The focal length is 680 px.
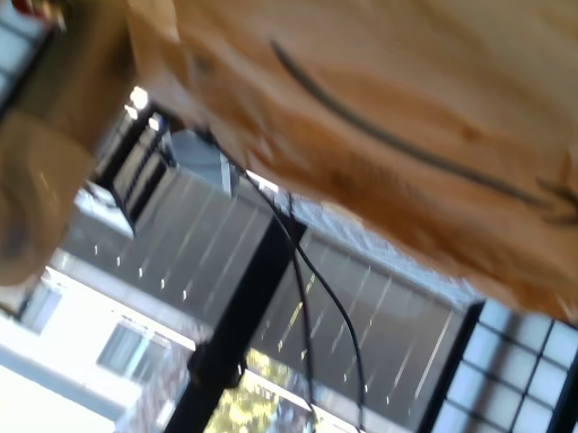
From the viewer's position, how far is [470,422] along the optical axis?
2.674 m

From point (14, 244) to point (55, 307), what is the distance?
2709 mm

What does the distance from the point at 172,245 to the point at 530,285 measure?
272.4cm

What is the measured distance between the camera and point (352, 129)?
0.577 metres

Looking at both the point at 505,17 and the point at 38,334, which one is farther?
the point at 38,334

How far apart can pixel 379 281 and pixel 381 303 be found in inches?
4.10

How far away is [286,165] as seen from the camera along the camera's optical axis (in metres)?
0.700

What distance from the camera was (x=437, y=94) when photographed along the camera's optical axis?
1.516 ft

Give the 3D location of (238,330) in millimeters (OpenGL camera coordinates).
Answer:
(-163, -372, -2219)

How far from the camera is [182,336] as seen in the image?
321.6 cm

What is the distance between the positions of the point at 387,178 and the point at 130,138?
139.1cm

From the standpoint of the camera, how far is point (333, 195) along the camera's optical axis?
71.0cm

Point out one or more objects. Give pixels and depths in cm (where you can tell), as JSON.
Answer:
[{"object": "thin dark wire", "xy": [340, 305]}, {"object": "mailer", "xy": [409, 115], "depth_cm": 50.7}]

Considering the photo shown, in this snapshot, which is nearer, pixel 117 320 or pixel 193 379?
pixel 193 379

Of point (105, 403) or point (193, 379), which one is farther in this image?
point (105, 403)

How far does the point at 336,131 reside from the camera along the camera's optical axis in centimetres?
59.8

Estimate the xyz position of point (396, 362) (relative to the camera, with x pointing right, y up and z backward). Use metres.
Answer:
(0.492, -0.667, -3.115)

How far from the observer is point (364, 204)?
696 millimetres
